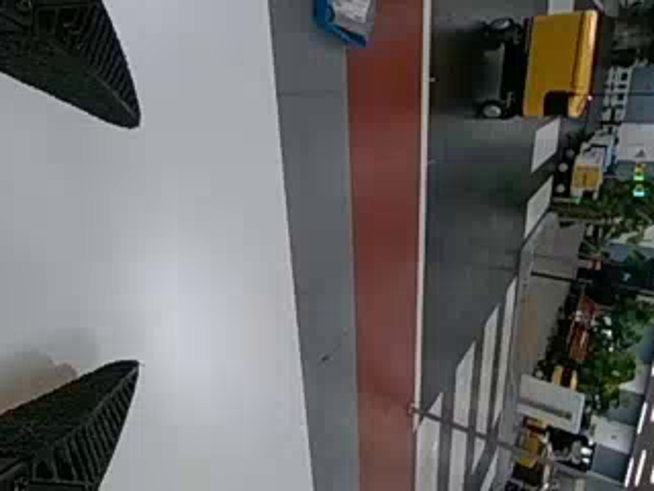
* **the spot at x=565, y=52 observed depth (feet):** 11
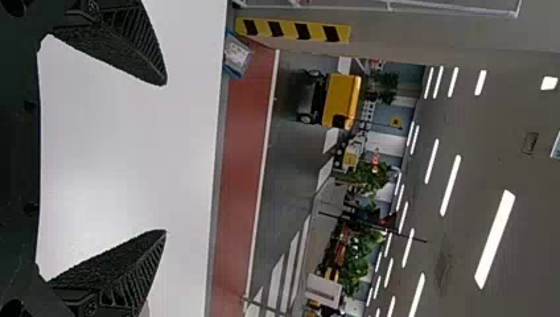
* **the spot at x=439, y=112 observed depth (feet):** 28
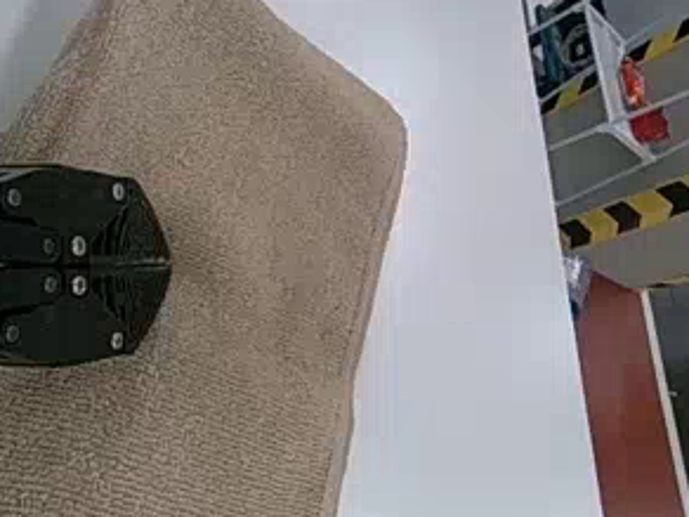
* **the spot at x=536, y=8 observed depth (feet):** 9
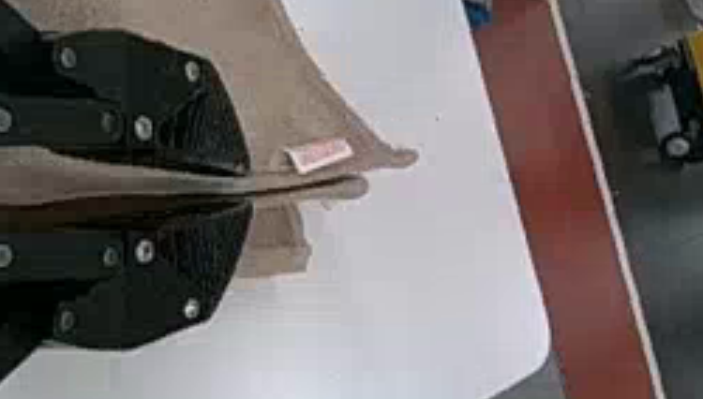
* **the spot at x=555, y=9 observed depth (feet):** 10
